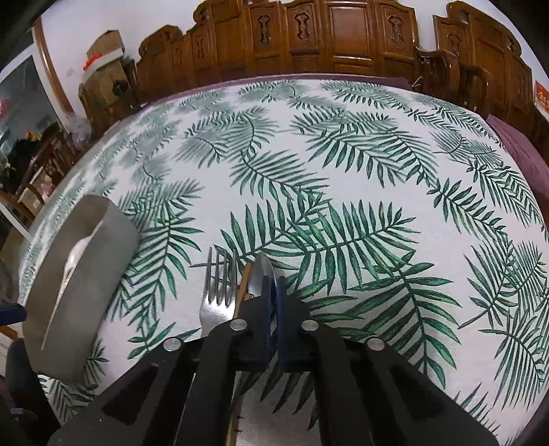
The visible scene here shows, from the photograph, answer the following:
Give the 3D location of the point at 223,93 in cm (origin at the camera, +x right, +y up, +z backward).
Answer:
(-13.5, 37.2, -47.0)

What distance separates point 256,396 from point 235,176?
0.202 meters

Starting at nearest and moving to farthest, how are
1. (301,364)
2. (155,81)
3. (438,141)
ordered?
(301,364), (438,141), (155,81)

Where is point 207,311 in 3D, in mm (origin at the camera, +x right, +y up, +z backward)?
(-47, -56, -137)

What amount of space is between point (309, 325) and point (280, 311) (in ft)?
0.053

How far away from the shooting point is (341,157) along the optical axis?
0.690ft

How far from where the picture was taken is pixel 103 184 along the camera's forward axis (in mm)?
317

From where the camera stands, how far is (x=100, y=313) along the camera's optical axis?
141mm

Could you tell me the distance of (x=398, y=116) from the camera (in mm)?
257

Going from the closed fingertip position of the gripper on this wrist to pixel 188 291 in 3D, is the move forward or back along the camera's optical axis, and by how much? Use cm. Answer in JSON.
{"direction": "forward", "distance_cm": 2.1}

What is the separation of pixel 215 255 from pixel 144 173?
0.753 feet

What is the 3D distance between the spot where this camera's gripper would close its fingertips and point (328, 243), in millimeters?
54

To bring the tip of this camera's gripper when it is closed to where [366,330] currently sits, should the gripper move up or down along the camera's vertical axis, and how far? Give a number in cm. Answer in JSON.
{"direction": "down", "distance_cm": 2.5}

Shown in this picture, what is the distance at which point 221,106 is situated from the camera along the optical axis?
39.3cm

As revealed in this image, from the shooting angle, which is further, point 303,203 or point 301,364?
point 303,203

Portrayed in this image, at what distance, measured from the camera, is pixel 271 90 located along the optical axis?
15.90 inches

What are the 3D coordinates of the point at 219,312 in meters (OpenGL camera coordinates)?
(-0.037, -0.055, -0.135)

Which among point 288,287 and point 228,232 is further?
point 228,232

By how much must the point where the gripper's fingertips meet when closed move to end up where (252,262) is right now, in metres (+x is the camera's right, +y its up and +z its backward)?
(-0.017, 0.014, -0.025)

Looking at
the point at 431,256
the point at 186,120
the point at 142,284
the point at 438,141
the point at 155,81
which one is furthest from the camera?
the point at 155,81

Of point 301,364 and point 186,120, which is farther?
point 186,120

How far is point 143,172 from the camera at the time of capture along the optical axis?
0.287 m

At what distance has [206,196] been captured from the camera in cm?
21.2

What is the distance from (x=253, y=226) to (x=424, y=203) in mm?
157

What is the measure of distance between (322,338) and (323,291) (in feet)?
0.210

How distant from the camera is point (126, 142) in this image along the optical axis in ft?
1.447

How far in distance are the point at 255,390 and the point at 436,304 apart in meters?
0.131
